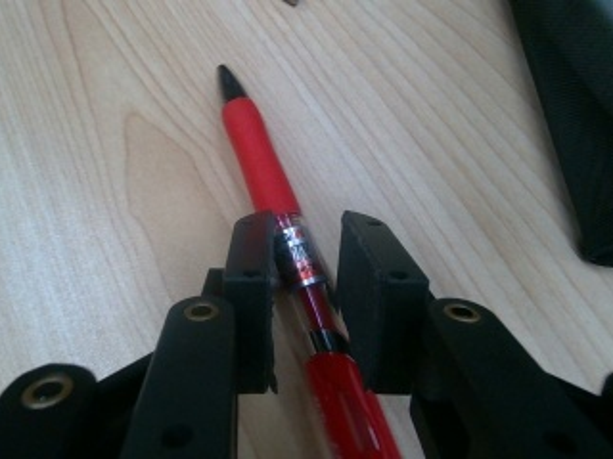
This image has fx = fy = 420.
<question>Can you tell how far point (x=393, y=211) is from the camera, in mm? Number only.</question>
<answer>126</answer>
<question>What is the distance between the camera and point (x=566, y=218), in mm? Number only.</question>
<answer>132</answer>
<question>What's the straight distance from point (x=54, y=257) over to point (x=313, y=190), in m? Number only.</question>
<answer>0.074</answer>
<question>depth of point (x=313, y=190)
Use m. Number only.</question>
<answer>0.124</answer>
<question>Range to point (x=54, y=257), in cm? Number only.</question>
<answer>10.6</answer>
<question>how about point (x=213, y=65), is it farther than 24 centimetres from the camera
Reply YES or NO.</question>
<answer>NO</answer>
